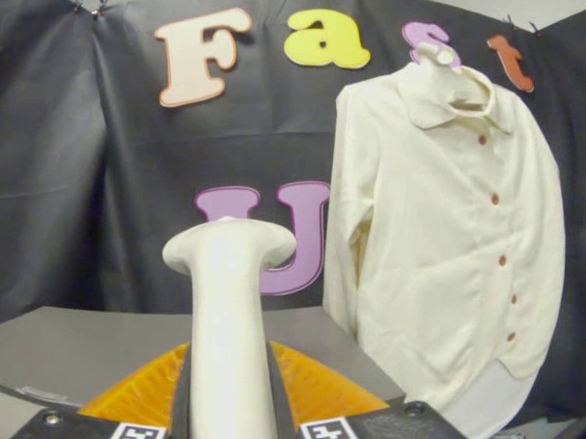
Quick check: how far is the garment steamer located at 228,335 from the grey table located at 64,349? 30.5 centimetres
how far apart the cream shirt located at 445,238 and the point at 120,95 79.6 centimetres
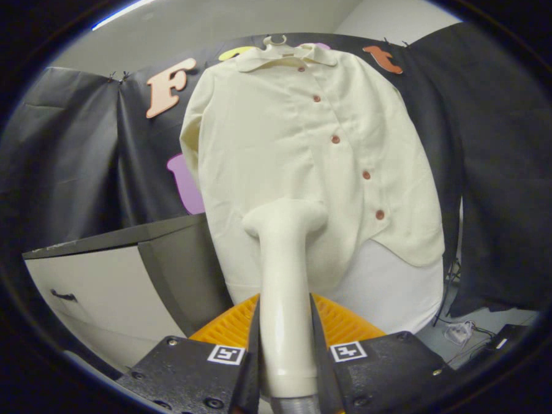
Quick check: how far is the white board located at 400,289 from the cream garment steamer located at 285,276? 29.7 centimetres
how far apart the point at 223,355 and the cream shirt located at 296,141 31.6 centimetres
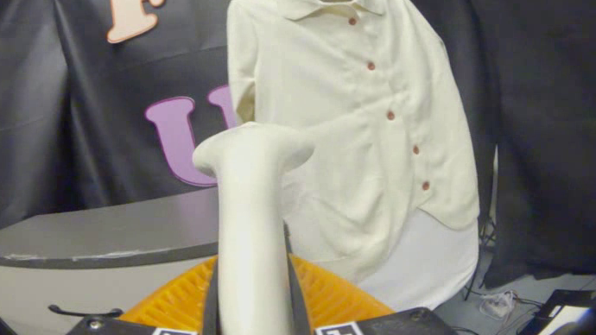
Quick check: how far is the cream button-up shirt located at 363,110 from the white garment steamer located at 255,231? 35.9 centimetres
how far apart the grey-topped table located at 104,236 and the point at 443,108 61.3 centimetres
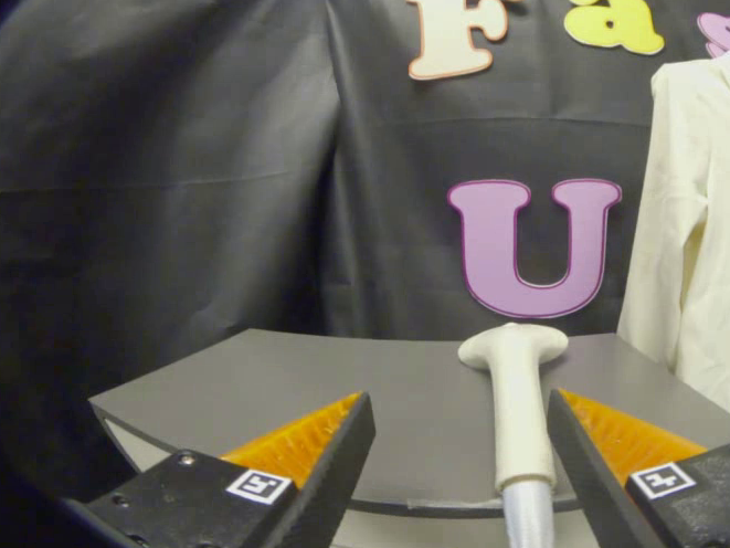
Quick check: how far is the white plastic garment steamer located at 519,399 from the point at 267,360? 27.1 centimetres
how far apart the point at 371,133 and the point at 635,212 53.6 centimetres
